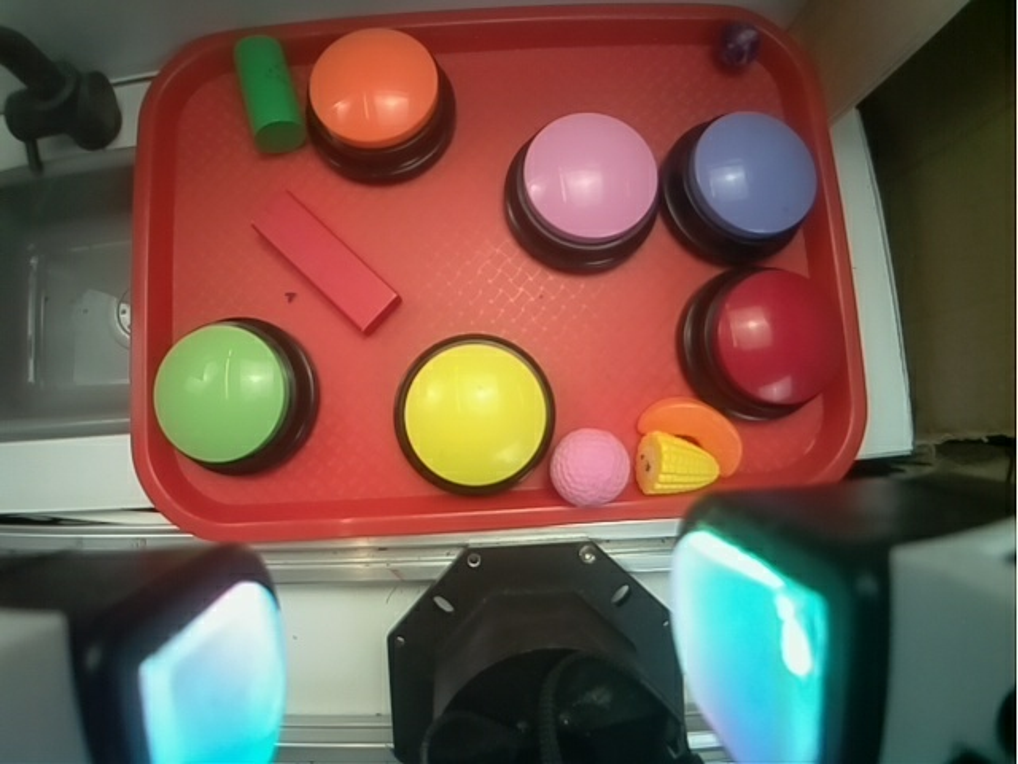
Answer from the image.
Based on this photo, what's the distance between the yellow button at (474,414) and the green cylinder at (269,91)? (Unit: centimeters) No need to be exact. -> Approx. 22 centimeters
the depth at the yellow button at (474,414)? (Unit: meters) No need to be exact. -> Approx. 0.27 meters
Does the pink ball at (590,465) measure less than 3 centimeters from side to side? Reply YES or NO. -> NO
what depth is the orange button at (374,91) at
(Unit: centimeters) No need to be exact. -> Approx. 28 centimeters
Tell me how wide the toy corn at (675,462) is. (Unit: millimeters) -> Approx. 30 millimeters
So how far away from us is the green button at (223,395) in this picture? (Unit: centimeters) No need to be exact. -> Approx. 27 centimeters
